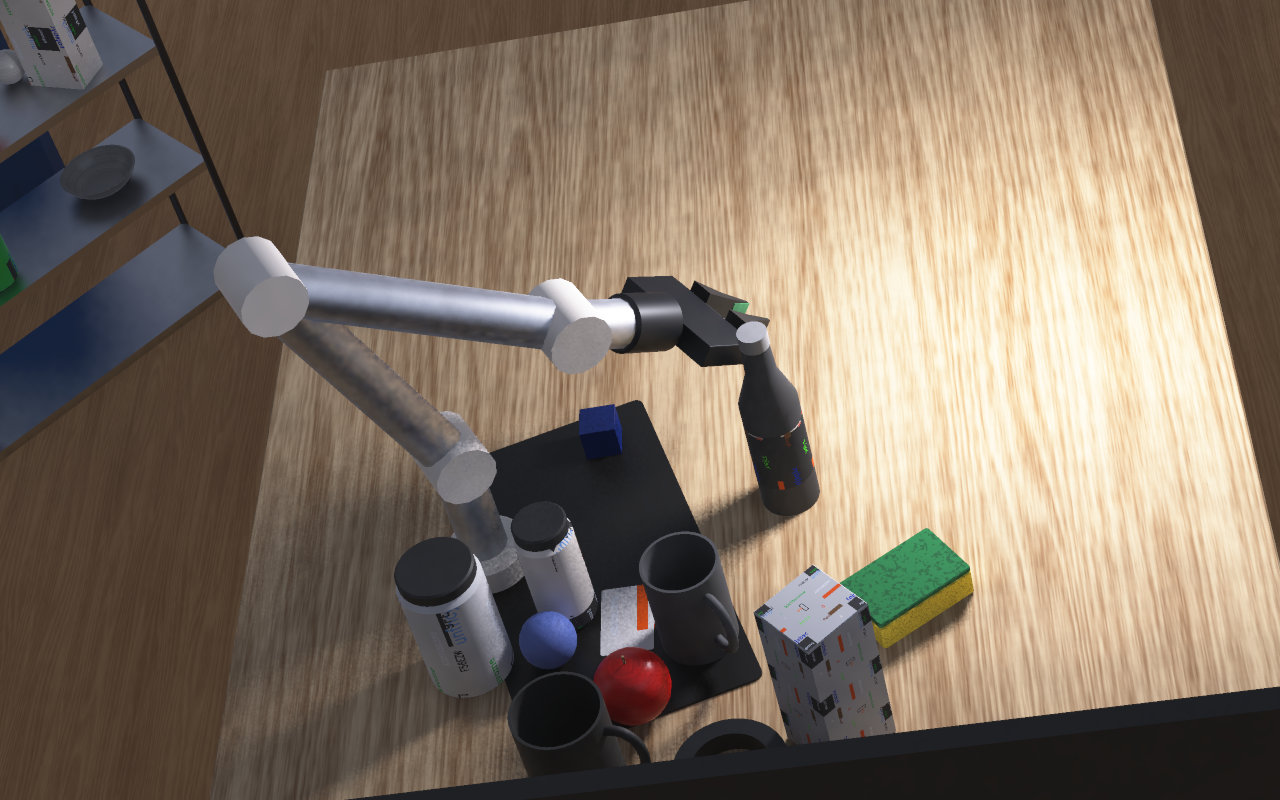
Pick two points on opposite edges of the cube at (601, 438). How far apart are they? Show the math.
True size ≈ 5.2 cm
Edge pixels: (596, 407), (604, 456)
Size in the image = √((604 - 596)² + (456 - 407)²) = 50 px
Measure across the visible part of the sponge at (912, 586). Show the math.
True size ≈ 7.9 cm
Edge pixels: (889, 551), (932, 618)
Size in the image = √((932 - 889)² + (618 - 551)²) = 80 px
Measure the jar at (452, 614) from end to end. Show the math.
True size ≈ 16.6 cm
Edge pixels: (424, 541), (482, 693)
Size in the image = √((482 - 424)² + (693 - 541)²) = 163 px
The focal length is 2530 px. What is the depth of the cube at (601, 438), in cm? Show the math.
Distance from the camera = focal length · true size / size in the image = 2530 · 5.2 / 50 = 263.1 cm
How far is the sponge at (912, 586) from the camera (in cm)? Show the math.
Distance from the camera = focal length · true size / size in the image = 2530 · 7.9 / 80 = 249.8 cm
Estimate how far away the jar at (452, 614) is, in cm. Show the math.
Distance from the camera = focal length · true size / size in the image = 2530 · 16.6 / 163 = 257.7 cm
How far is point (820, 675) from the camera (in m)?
2.232
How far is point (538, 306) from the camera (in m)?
2.369
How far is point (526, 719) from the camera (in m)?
2.354
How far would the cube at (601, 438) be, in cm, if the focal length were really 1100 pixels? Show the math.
Distance from the camera = focal length · true size / size in the image = 1100 · 5.2 / 50 = 114.4 cm
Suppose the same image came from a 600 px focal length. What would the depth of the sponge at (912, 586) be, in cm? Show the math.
Distance from the camera = focal length · true size / size in the image = 600 · 7.9 / 80 = 59.2 cm
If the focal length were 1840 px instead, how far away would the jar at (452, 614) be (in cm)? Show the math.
Distance from the camera = focal length · true size / size in the image = 1840 · 16.6 / 163 = 187.4 cm
